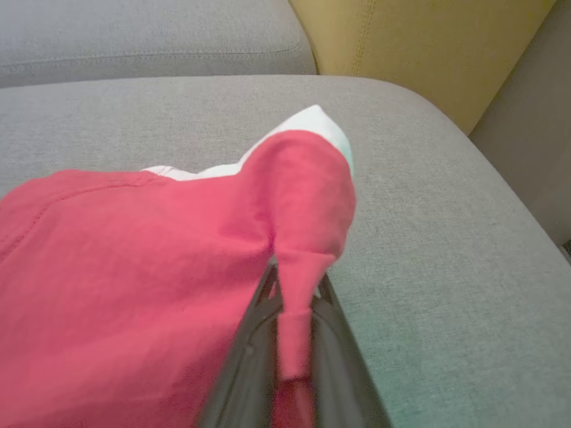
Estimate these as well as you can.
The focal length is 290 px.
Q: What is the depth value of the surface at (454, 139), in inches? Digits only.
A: 11.8
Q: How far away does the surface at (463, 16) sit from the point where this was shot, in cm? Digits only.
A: 39.2
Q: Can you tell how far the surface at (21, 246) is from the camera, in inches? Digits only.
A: 4.6
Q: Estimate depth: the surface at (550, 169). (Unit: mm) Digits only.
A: 482
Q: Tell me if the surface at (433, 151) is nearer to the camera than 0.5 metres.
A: Yes.
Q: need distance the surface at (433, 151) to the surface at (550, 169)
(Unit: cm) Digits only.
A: 37.4
